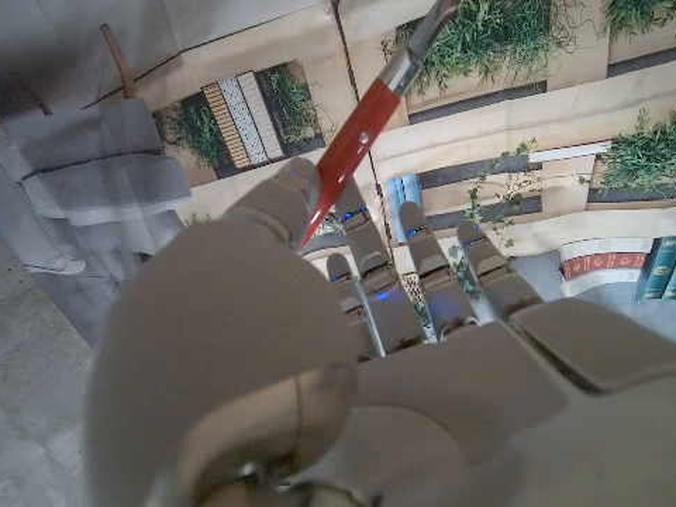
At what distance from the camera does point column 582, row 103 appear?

around 43.6 centimeters

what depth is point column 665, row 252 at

around 51.4 centimeters

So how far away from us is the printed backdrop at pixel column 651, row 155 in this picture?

around 44.7 centimeters

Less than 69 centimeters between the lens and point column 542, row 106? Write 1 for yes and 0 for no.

1

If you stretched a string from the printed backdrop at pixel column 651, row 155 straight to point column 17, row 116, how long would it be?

around 109.9 centimeters

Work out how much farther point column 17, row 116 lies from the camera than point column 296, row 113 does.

around 12.1 centimeters

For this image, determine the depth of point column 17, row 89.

around 62.4 centimeters

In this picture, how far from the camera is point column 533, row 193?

around 52.3 centimeters

